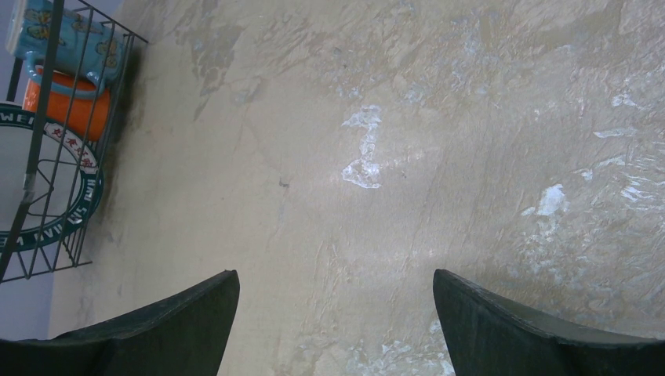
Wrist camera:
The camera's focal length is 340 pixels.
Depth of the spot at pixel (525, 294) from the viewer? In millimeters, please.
163
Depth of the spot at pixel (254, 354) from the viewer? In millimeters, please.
277
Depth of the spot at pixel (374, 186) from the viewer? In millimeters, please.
225
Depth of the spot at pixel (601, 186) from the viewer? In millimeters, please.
149
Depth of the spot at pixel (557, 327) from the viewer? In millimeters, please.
76
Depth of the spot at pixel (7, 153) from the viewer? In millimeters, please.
450
